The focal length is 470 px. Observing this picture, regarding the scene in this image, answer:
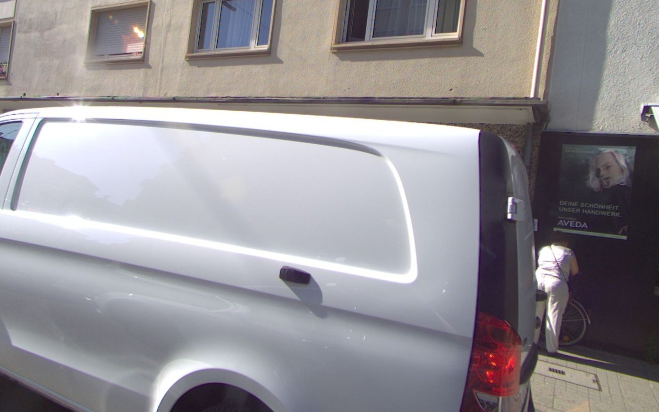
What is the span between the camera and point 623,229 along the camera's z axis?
6.52 meters

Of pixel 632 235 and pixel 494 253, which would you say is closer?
pixel 494 253

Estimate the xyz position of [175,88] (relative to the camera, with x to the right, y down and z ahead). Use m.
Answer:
(-3.54, -2.58, 10.30)

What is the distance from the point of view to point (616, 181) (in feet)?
21.8

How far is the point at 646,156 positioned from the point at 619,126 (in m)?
0.51

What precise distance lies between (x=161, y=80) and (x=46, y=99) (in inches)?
114

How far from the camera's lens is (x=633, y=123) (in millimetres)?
6594

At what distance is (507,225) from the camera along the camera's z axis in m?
1.55

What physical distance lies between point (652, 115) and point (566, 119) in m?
0.96

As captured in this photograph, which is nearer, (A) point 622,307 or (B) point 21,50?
(A) point 622,307

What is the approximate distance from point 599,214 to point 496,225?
6002 mm

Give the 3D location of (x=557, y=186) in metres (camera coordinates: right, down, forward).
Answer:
(3.19, -0.27, 6.91)

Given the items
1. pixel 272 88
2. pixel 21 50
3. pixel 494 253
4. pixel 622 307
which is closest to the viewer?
pixel 494 253

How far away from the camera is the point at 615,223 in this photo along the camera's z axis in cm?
659

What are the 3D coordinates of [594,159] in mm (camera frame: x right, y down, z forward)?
(3600, -620, 6749)

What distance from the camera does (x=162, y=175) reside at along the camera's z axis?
87.0 inches

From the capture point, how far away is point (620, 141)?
6.60 metres

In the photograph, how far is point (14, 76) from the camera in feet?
43.6

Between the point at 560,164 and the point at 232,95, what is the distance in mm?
6157

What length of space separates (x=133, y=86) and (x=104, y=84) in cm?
109

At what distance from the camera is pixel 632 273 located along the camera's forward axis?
6.44 m

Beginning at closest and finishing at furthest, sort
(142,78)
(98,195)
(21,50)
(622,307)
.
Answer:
(98,195)
(622,307)
(142,78)
(21,50)

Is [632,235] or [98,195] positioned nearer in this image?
[98,195]
